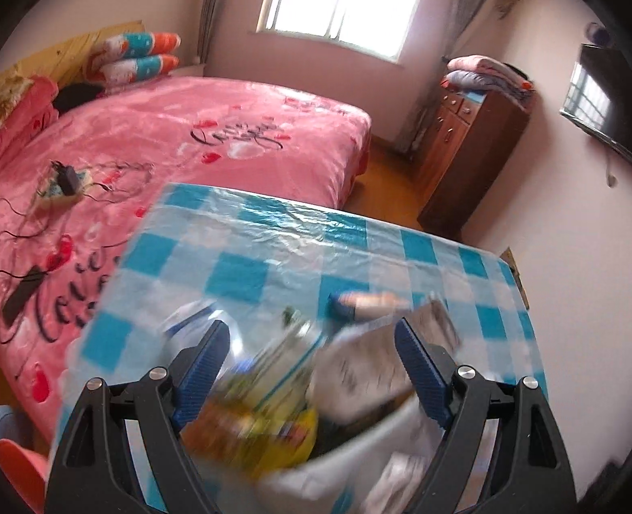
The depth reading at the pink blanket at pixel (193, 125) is six hundred sixty-one millimetres.
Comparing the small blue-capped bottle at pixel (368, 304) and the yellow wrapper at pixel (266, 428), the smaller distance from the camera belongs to the yellow wrapper.
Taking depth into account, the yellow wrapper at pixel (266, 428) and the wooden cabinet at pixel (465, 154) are one thousand four hundred fifty-seven millimetres apart.
